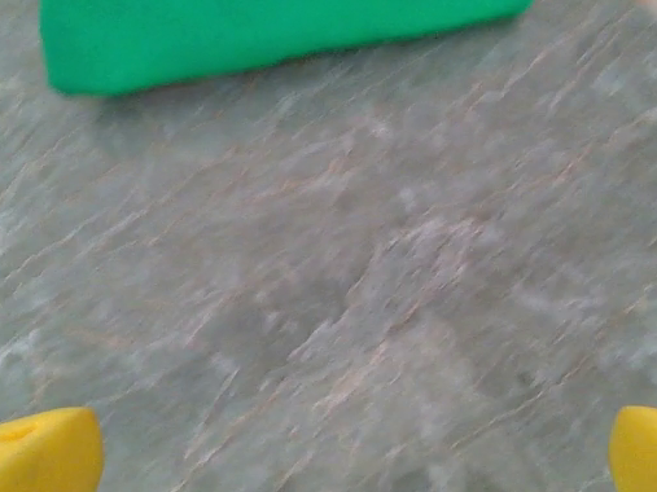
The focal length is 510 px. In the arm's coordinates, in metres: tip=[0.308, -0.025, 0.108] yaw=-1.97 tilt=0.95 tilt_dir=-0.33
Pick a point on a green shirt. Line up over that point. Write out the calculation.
Green shirt: at (285, 1)
Spot straight below the gripper: (382, 471)
Error right in the image ≈ -0.040 m
Error up in the image ≈ 0.210 m
Image right, in the arm's axes = (cos(yaw), sin(yaw)) = (cos(-1.97), sin(-1.97)) = (-0.389, -0.921)
Image up, in the arm's axes = (-sin(yaw), cos(yaw)) = (0.921, -0.389)
Move = error right × image right + error up × image up = -0.040 × (-0.389, -0.921) + 0.210 × (0.921, -0.389) = (0.209, -0.045) m
New position = tip + move = (0.308, -0.025) + (0.209, -0.045) = (0.517, -0.070) m
Length of the move = √(0.209² + (-0.045)²) = 0.214 m
Lined up before moving (within 0.02 m)? 0.214 ≥ 0.02, so no
